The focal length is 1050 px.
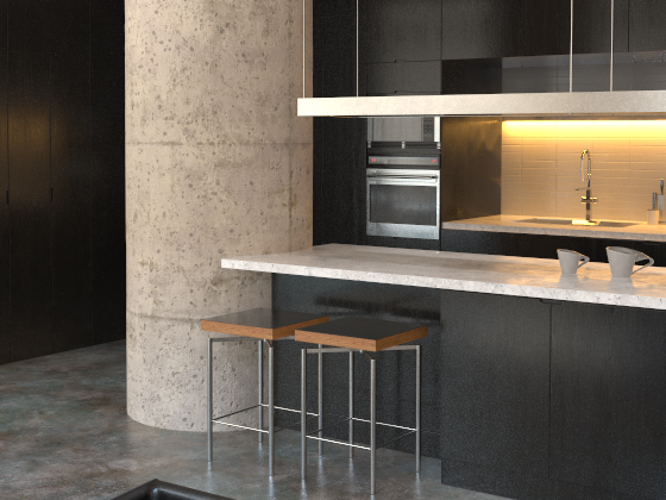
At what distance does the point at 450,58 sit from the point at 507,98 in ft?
10.2

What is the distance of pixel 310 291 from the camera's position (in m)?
5.67

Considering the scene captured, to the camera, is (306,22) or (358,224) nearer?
(306,22)

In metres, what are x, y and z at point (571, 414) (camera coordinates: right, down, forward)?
(1.01, 0.70, 4.48)

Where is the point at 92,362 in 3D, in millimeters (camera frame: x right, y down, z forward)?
(-1694, 786, 7570)

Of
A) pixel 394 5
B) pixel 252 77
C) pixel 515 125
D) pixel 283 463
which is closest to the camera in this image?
pixel 283 463

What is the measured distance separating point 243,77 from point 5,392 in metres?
2.61

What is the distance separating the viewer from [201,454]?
540 cm

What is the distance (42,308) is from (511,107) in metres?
4.31

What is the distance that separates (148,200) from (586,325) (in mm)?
2564

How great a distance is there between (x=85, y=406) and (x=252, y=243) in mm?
1526

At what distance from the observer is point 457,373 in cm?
479

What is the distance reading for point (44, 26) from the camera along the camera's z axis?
298 inches

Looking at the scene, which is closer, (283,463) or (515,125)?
(283,463)

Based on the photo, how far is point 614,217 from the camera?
8189 mm

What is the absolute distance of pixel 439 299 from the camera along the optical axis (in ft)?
17.1

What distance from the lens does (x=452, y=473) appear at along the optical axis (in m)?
4.87

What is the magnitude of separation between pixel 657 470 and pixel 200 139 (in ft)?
9.33

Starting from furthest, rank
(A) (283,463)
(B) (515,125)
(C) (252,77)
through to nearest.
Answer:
1. (B) (515,125)
2. (C) (252,77)
3. (A) (283,463)

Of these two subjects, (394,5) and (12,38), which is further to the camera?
(394,5)

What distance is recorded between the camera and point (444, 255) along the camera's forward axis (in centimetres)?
574

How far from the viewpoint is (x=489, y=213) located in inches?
338

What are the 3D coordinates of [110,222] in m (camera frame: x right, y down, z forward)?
(-1.72, -0.22, 8.20)
